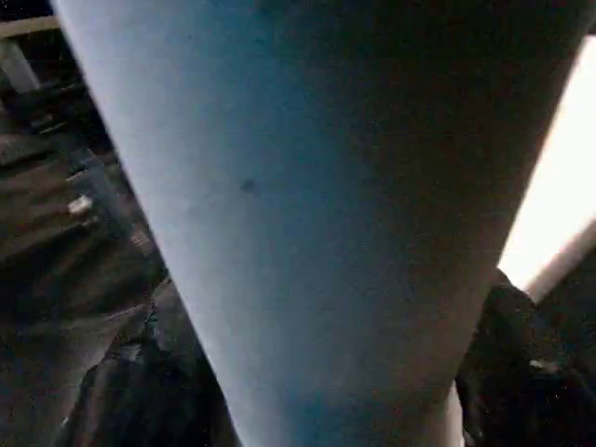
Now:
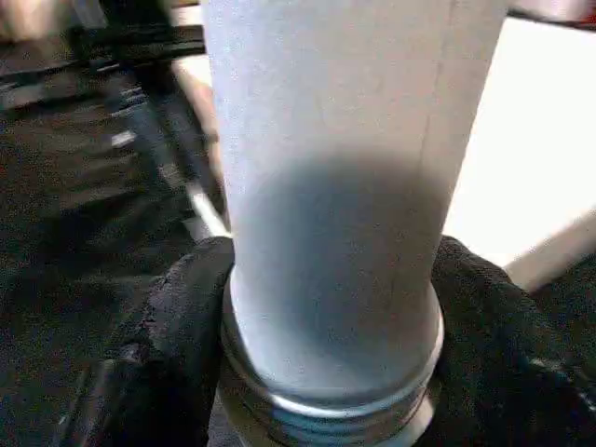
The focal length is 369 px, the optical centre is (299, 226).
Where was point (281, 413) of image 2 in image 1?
out of view
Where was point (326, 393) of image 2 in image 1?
out of view
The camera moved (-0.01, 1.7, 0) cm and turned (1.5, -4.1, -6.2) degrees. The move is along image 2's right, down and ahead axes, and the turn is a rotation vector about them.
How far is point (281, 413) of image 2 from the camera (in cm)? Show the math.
In image 1: out of view, so can't triangulate
Estimated depth ~ 7.3 cm
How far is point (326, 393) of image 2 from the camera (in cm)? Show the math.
In image 1: out of view, so can't triangulate
Estimated depth ~ 7.0 cm
